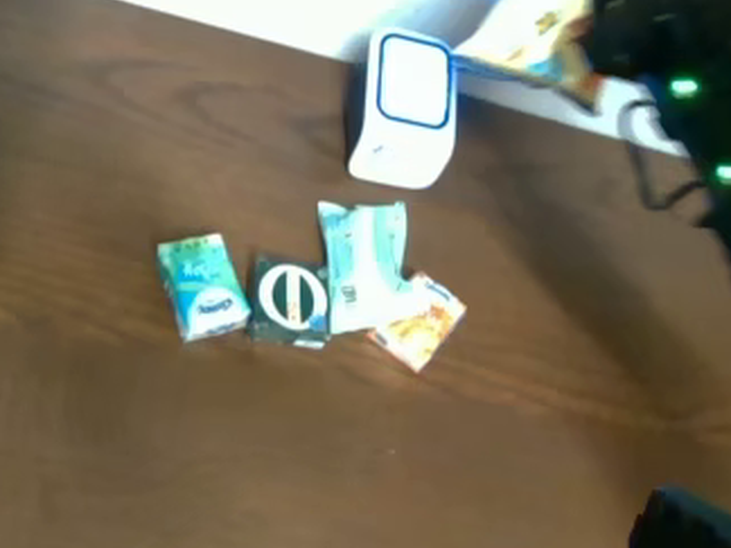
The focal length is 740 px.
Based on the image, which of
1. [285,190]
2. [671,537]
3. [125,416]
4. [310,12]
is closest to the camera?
[671,537]

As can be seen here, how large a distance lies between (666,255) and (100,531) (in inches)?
24.68

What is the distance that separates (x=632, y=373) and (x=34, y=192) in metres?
0.552

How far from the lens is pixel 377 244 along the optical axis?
60.8cm

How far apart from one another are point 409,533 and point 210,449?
159mm

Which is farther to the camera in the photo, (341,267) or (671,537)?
(341,267)

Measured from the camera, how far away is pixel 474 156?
0.768m

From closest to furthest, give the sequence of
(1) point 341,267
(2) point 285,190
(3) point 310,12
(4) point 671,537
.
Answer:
(4) point 671,537
(1) point 341,267
(2) point 285,190
(3) point 310,12

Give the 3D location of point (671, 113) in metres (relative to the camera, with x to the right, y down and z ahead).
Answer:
(0.174, -0.092, 0.445)

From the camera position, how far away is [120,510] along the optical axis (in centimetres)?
47.0

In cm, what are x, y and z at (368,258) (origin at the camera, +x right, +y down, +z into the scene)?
(0.1, -1.3, 60.0)

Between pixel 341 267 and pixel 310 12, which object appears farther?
pixel 310 12

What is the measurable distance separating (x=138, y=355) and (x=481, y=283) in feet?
1.054

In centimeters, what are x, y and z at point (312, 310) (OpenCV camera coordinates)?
(-4.3, 2.8, 57.5)

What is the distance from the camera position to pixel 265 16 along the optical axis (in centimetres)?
70.8

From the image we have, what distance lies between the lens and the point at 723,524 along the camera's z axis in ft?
0.277

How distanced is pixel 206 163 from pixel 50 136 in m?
0.132

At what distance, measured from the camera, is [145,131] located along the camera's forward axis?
2.029 ft

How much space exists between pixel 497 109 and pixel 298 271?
35.1 cm

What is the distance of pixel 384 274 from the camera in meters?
0.596

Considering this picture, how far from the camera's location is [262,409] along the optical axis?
546mm

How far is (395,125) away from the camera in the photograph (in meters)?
0.652

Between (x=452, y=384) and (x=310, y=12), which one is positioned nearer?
(x=452, y=384)
